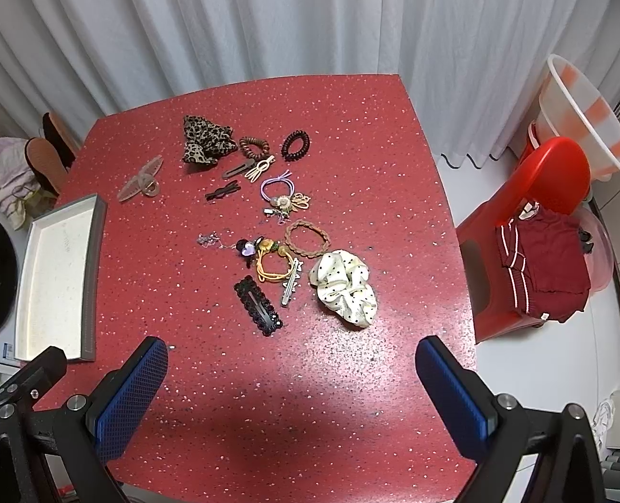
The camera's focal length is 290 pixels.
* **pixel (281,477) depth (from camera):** 267 millimeters
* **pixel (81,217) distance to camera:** 427 millimeters
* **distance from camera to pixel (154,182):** 428 millimeters
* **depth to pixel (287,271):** 370 millimeters
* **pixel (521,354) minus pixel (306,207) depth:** 397 millimeters
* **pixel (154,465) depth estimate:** 268 millimeters
